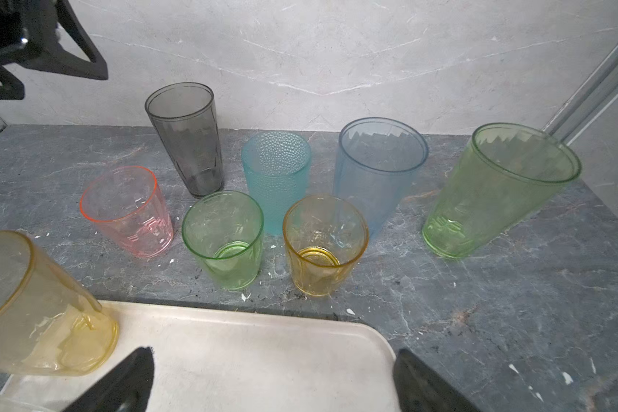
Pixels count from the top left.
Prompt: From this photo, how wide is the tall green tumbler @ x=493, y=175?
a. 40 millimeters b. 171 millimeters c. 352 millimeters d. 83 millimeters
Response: d

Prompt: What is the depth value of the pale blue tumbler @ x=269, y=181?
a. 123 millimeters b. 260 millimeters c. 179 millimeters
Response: b

